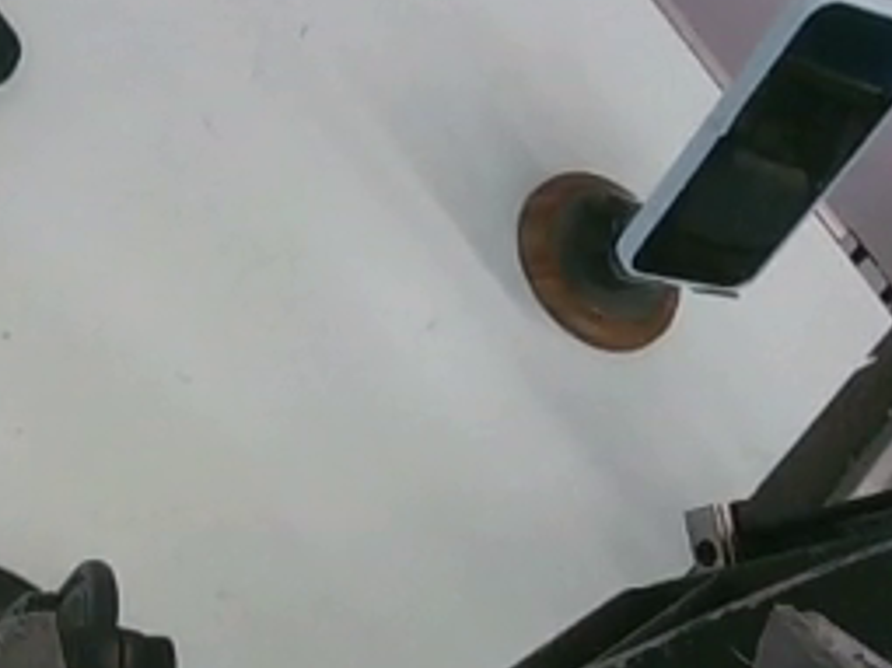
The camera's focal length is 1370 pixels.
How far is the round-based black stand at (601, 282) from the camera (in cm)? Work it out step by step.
True size: about 9.0 cm
Edge pixels: (556, 181), (631, 350)
Size in the image = sqrt((631 - 556)^2 + (350 - 181)^2) = 185 px
Distance = focal length * true size / size in the image = 1370 * 9.0 / 185 = 66.6 cm
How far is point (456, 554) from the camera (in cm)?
58.0
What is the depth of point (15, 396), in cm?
50.3
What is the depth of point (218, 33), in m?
0.602
